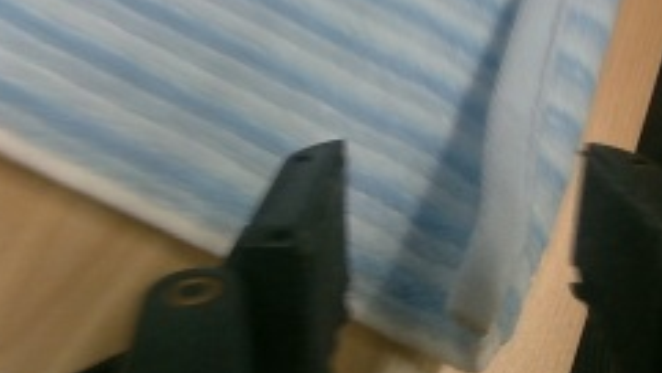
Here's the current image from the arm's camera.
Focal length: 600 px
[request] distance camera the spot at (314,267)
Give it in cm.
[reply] 8 centimetres
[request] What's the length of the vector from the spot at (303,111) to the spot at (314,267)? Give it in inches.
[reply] 4 inches
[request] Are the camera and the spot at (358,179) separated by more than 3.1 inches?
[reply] yes
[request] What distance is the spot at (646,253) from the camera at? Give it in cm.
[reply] 8 centimetres
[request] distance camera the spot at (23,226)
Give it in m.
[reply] 0.15 metres
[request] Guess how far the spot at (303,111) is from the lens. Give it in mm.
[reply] 172 millimetres
